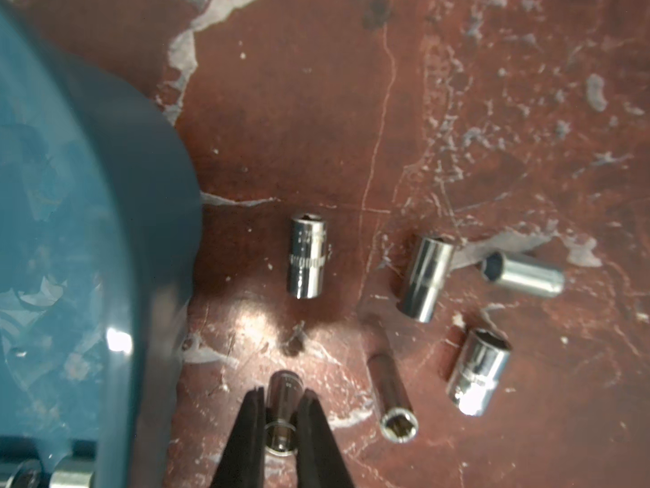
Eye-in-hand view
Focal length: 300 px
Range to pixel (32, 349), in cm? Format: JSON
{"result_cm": 11.3}

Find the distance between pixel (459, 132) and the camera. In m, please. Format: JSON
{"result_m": 0.102}

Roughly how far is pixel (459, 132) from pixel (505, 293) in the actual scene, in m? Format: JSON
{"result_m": 0.056}

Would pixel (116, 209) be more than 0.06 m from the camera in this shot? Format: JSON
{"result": false}

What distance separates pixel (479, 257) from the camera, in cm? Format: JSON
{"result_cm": 11.4}

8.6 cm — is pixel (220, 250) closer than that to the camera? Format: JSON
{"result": false}

